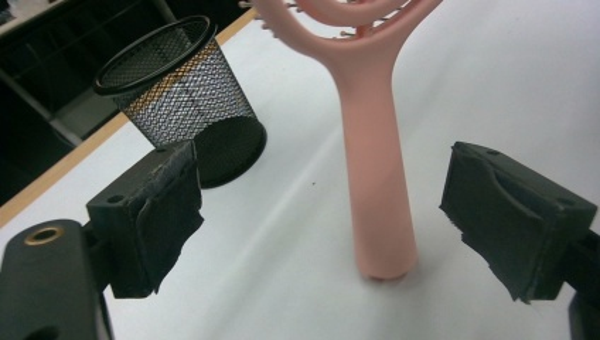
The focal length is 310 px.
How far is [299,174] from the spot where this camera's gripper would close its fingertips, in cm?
11.2

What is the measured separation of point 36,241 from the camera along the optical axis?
60 millimetres

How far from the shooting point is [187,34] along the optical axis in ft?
0.76

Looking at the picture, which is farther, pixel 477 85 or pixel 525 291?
pixel 477 85

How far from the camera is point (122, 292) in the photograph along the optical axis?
0.239 feet

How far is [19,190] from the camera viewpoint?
1304mm

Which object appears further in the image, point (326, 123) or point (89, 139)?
point (89, 139)

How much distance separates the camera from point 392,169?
12.0cm

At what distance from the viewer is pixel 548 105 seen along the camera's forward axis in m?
0.20

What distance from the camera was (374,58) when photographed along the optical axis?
0.10m

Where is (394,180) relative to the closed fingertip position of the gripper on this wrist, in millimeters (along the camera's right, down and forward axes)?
(27, 2, 10)

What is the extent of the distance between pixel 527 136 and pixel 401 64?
0.413 ft

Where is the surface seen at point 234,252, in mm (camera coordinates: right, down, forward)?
(-42, 53, 195)

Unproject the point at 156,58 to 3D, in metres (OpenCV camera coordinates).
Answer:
(-0.111, -0.086, 0.236)

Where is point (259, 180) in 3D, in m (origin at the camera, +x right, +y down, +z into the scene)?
(-0.030, 0.008, 0.232)

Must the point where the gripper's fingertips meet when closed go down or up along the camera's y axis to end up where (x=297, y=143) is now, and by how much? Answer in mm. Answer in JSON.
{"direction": "up", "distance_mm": 23}

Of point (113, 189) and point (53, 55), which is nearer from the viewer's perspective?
point (113, 189)

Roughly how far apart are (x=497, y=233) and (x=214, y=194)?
0.20 metres

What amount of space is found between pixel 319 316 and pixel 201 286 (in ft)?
0.25

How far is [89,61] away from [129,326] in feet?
5.46

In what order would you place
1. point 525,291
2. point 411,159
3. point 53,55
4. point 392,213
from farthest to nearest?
1. point 53,55
2. point 411,159
3. point 392,213
4. point 525,291

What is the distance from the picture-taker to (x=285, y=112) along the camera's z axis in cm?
28.2

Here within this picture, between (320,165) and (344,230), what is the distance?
58 millimetres

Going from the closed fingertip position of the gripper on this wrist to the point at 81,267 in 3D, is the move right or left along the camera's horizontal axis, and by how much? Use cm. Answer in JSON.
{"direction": "left", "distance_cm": 4.8}

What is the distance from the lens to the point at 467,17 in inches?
11.57

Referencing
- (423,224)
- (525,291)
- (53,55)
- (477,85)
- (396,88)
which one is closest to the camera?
(525,291)

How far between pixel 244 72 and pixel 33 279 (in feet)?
1.12
